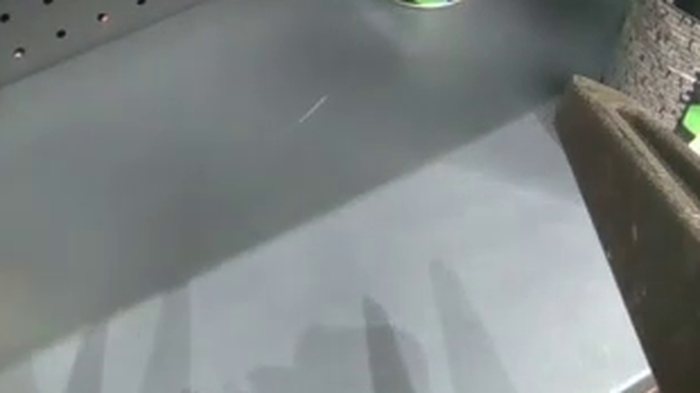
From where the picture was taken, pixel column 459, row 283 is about 31.5 centimeters away.
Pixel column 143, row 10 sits 40.3 centimeters from the camera.
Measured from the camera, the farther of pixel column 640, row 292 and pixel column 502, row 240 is pixel column 502, row 240.
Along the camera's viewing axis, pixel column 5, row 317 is 29.7 centimeters out.
